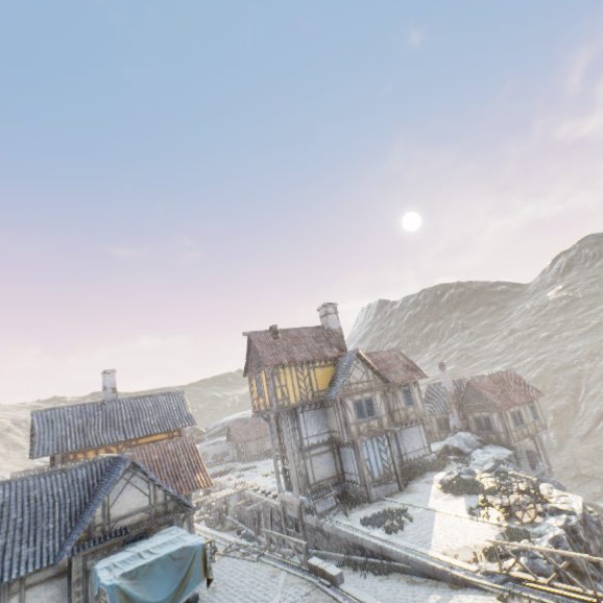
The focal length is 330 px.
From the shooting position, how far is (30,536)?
12.4 m

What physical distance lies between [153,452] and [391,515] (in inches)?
587

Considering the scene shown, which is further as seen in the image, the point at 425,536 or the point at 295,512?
the point at 295,512

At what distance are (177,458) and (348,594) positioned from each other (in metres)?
13.4

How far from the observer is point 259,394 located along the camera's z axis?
2459 centimetres

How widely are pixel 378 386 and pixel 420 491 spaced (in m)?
7.26

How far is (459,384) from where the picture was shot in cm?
3525

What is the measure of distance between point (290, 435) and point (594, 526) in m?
17.1

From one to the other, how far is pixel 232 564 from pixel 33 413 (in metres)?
16.6

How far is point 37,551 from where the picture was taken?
1207 centimetres

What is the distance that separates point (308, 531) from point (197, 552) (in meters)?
12.5

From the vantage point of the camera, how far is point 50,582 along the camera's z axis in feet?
39.4

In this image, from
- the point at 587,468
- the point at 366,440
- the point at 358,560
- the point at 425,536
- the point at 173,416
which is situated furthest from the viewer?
the point at 587,468

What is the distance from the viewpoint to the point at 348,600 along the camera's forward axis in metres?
11.7

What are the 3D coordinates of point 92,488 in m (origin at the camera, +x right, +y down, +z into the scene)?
(-9.20, 8.38, 14.62)

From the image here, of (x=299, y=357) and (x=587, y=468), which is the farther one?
(x=587, y=468)

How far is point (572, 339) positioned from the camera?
70.3m

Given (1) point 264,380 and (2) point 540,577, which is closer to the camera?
(2) point 540,577

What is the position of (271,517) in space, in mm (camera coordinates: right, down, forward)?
(-2331, 17410, 25977)

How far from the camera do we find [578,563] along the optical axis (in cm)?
1197

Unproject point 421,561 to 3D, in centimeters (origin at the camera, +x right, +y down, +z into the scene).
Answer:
(494, 1075, 1319)

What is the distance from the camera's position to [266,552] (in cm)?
1681

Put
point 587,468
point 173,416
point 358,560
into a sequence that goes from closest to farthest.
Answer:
point 358,560
point 173,416
point 587,468
